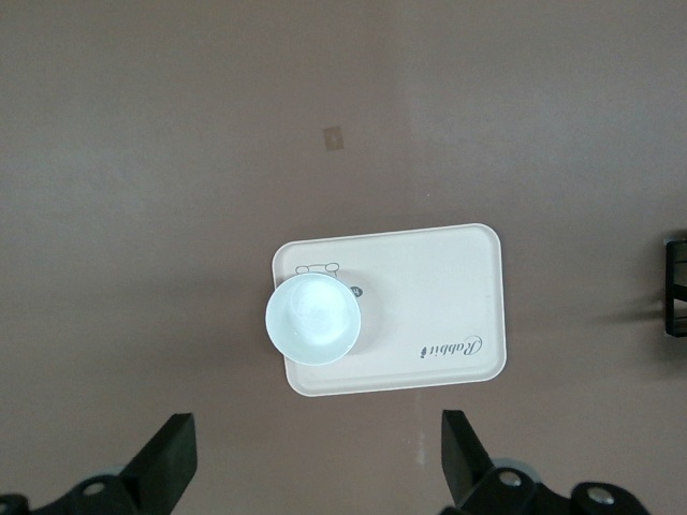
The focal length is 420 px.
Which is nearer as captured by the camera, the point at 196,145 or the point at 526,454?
the point at 196,145

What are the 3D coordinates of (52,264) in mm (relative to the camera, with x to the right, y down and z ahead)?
(-411, 3, 575)

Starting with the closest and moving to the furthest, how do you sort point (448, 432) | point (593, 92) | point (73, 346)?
point (448, 432) < point (593, 92) < point (73, 346)

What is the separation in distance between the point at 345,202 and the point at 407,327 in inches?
7.56

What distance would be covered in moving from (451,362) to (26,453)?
0.64m

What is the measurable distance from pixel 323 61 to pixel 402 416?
495 mm

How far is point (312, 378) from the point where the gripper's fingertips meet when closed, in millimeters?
437

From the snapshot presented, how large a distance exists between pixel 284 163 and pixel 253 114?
0.07 m

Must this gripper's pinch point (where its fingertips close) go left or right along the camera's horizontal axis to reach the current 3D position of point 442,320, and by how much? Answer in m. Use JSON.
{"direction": "right", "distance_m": 0.142}

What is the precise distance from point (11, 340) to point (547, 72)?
82.2 centimetres

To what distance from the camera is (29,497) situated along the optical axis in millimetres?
619

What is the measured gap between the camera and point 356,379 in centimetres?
58.6

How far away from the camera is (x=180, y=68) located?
0.54 m

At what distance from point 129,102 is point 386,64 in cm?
34.0

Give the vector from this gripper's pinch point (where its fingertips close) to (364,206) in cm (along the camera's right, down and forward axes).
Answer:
(3.4, -13.6, 39.1)

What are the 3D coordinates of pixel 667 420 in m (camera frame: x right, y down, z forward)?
(0.456, 0.225, 0.587)

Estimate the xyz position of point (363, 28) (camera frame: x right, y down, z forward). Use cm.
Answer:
(2.1, -29.7, 52.4)

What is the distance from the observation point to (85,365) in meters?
0.59

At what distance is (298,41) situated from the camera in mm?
528

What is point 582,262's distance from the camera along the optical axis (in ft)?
1.84

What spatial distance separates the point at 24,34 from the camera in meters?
0.54

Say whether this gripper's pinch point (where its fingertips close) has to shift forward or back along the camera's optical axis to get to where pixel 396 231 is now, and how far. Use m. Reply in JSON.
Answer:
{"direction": "forward", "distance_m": 0.394}

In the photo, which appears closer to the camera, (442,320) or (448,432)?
(448,432)

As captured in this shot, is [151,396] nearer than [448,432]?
No

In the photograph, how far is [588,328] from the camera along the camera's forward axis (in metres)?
0.57

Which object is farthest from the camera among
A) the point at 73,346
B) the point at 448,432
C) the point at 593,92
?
the point at 73,346

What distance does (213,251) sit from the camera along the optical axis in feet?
1.86
